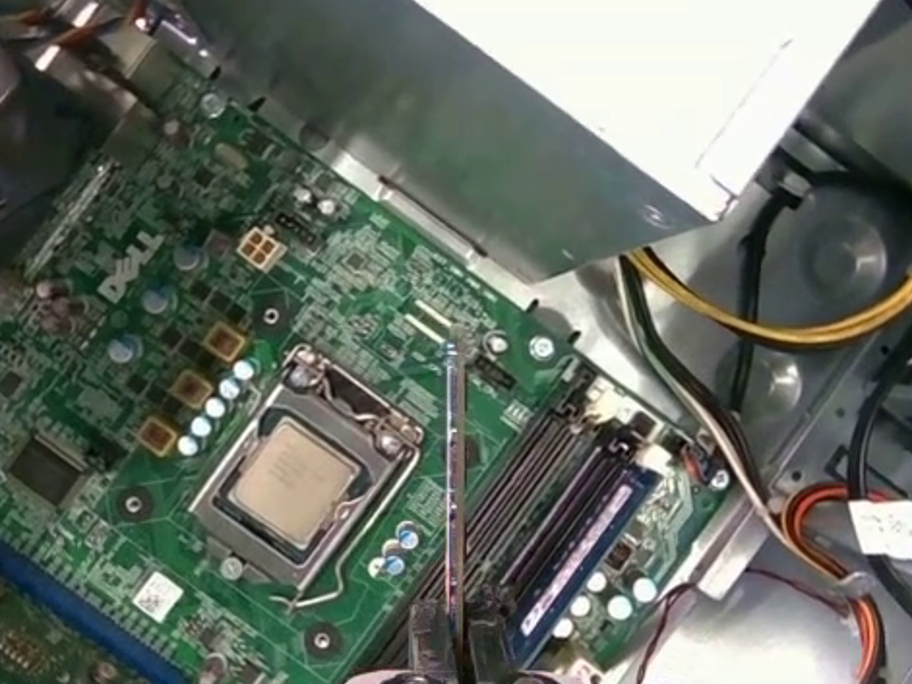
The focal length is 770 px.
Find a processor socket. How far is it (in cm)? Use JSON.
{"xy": [324, 454], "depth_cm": 24.3}
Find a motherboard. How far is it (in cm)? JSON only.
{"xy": [169, 512], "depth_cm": 24.9}
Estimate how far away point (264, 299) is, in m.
0.249
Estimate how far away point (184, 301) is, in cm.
24.9
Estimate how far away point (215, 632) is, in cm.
24.8
